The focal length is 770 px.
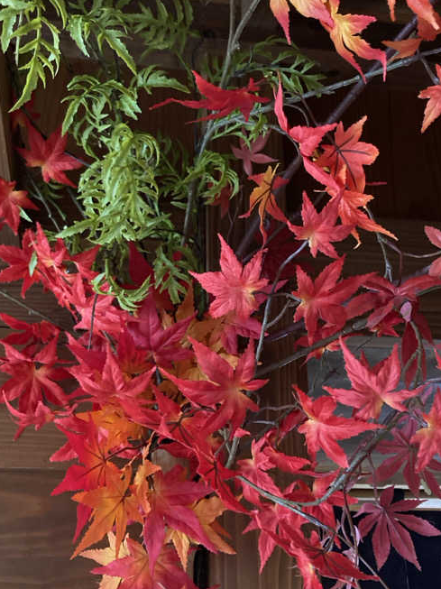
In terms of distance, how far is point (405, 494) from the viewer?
12.0ft

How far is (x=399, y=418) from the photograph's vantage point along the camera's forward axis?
35.7 inches

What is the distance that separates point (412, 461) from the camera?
943 mm

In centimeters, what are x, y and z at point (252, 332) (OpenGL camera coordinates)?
(4, -4, -87)

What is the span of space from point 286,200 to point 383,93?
0.37m

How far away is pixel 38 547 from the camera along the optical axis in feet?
3.69

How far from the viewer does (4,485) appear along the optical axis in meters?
1.15

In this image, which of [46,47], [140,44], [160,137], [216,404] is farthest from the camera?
[140,44]

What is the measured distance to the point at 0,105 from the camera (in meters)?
0.89

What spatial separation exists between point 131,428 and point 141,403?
0.06m

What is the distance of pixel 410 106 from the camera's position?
1.55m

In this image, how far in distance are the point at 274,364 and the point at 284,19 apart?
0.43 m

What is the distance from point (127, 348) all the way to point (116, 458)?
30 cm

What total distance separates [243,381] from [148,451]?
0.18 m

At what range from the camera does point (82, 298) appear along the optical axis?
0.91 meters

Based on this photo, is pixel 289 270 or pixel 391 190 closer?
pixel 289 270

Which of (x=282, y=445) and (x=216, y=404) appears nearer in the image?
(x=216, y=404)

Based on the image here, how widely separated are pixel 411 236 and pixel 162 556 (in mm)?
781

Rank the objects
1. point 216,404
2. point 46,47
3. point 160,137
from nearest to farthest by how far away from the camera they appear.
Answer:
point 46,47, point 216,404, point 160,137

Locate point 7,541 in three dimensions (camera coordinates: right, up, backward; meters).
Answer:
(-0.31, -0.36, -1.12)

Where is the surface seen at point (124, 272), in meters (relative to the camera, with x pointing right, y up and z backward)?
(-0.12, 0.03, -0.99)

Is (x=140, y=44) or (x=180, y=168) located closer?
(x=180, y=168)

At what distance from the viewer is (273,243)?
39.9 inches
